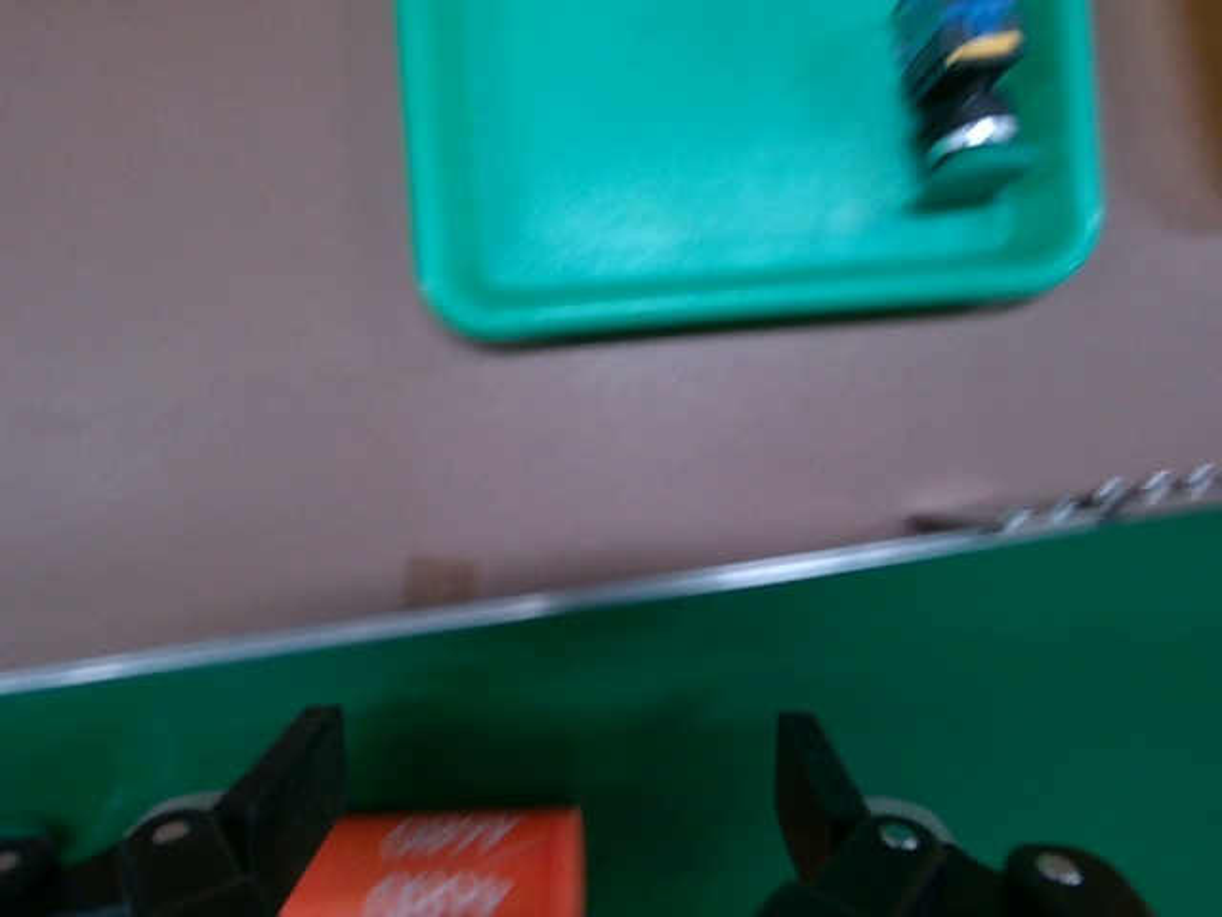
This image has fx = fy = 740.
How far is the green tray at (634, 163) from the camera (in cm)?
27.5
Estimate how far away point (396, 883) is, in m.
0.188
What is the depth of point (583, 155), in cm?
29.5
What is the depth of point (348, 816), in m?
0.226
